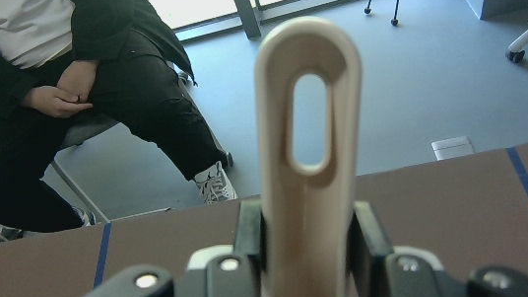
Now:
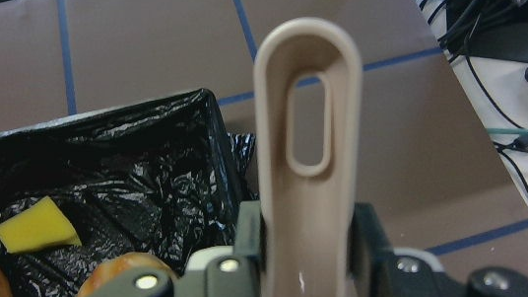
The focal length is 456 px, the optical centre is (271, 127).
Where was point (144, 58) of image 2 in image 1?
out of view
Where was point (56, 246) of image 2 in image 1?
out of view
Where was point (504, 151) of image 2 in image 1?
out of view
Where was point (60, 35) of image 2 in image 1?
hidden
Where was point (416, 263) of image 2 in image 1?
on the gripper
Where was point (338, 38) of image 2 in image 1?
moved
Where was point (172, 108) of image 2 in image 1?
out of view
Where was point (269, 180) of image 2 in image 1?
moved
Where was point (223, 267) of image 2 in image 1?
on the gripper
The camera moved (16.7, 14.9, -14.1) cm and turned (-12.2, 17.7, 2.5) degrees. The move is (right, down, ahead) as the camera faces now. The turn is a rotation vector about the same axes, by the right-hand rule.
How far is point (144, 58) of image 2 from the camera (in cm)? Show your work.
Same point in image 1: out of view, so can't triangulate
Depth ≈ 60.5 cm
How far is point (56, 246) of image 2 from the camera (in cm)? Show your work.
Same point in image 1: out of view, so can't triangulate
Depth ≈ 43.4 cm
